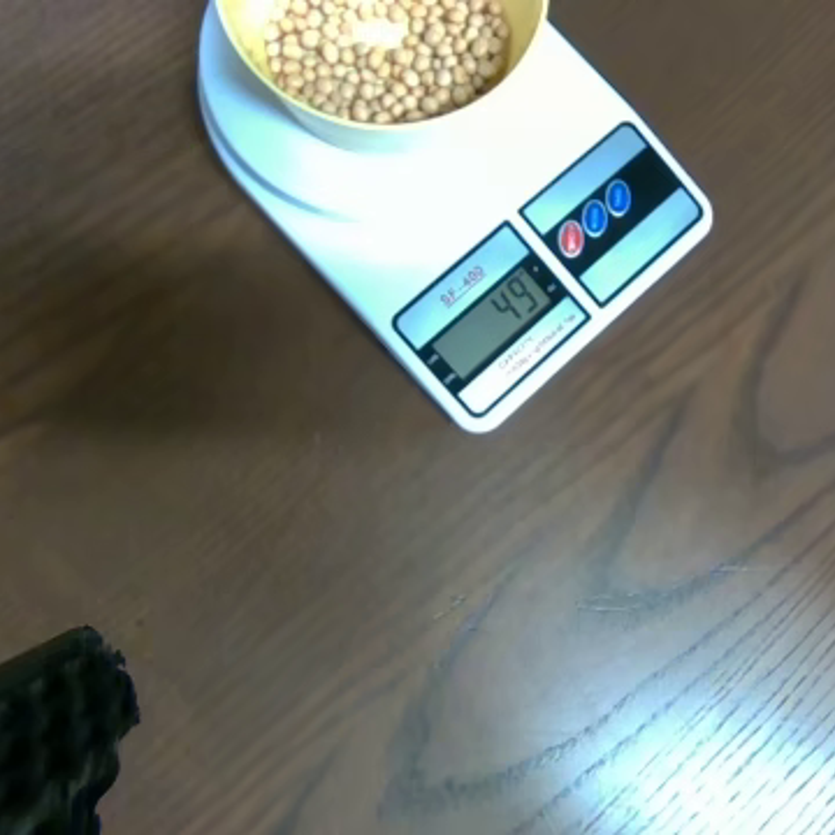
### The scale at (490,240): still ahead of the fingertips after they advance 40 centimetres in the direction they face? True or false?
False.

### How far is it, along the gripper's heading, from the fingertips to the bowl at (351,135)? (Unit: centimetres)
21.8 centimetres.

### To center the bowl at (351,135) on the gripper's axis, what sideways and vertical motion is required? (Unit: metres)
0.051 metres to the left / 0.044 metres up.

